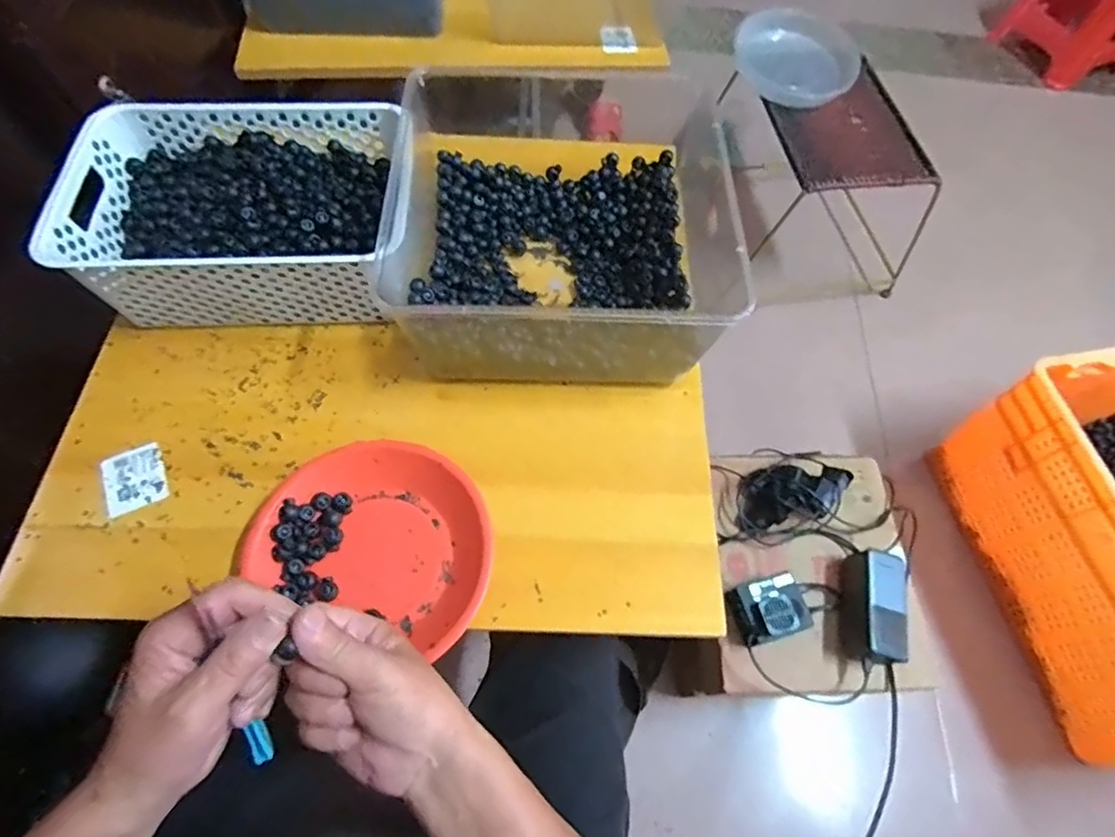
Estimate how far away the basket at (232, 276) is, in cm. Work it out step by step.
Edges: (27, 251), (372, 253)
Physical span ≈ 34.9 cm
Span in pixels = √((372 - 27)² + (253 - 251)²) = 345 px
Focal length ≈ 580 px
Depth = focal length · physical span / span in pixels = 580 · 34.9 / 345 = 58.7 cm
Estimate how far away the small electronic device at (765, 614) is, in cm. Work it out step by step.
Edges: (731, 610), (804, 589)
Physical span ≈ 9.4 cm
Span in pixels = √((804 - 731)² + (610 - 589)²) = 76 px
Depth = focal length · physical span / span in pixels = 580 · 9.4 / 76 = 71.7 cm
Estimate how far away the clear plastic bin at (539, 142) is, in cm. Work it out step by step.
Edges: (375, 251), (748, 253)
Physical span ≈ 37.0 cm
Span in pixels = √((748 - 375)² + (253 - 251)²) = 373 px
Depth = focal length · physical span / span in pixels = 580 · 37.0 / 373 = 57.5 cm
